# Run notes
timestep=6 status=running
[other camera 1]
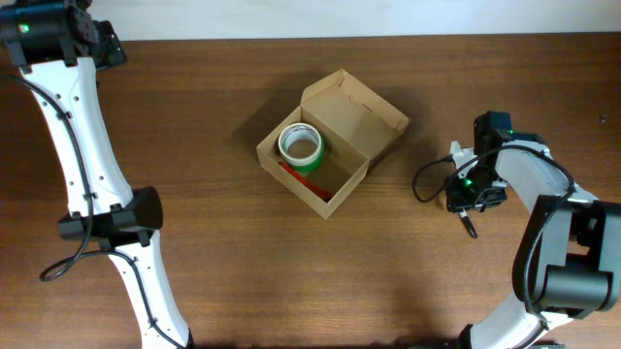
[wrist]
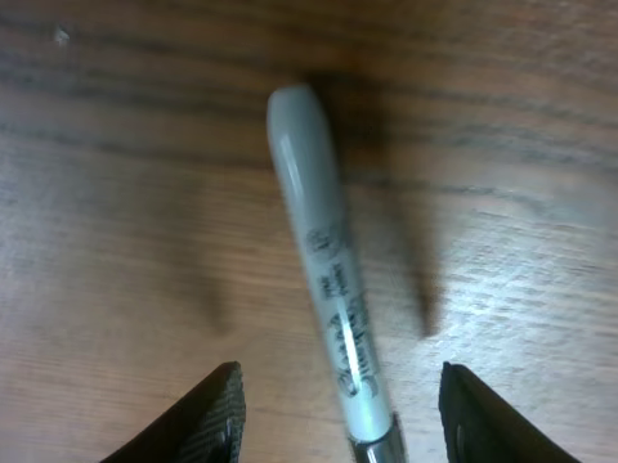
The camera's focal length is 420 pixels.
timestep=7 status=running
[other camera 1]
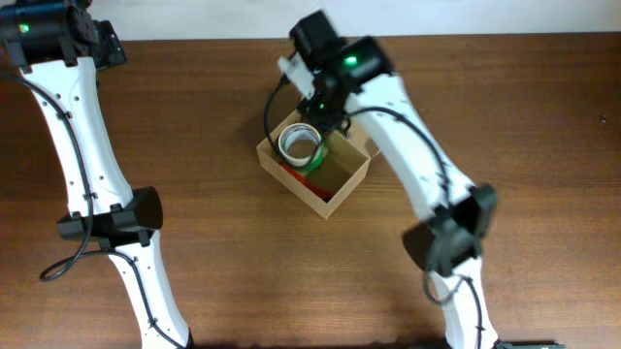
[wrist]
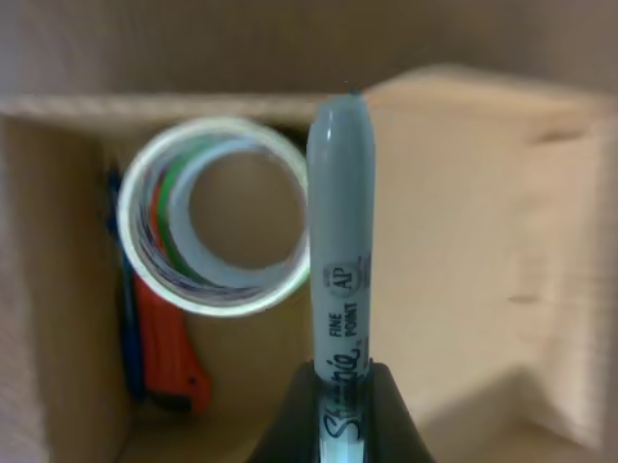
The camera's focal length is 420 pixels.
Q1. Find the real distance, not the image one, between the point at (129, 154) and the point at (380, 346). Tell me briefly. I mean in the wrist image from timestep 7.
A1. 20.6 cm

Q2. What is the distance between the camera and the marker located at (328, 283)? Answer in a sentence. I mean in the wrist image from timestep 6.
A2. The camera is 8.6 cm from the marker located at (328, 283).

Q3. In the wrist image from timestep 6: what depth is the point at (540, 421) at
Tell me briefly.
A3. Estimated at 11.4 cm.

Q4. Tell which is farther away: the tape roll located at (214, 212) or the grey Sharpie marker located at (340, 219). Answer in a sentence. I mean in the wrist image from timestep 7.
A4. I'd go with the tape roll.

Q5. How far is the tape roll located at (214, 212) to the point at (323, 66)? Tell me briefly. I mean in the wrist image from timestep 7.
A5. Straight line: 11.6 cm.

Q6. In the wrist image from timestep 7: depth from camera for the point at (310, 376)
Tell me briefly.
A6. Roughly 8.4 cm from the viewpoint.

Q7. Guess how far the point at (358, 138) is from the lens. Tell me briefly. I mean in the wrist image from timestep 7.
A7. Estimated at 6.8 cm.

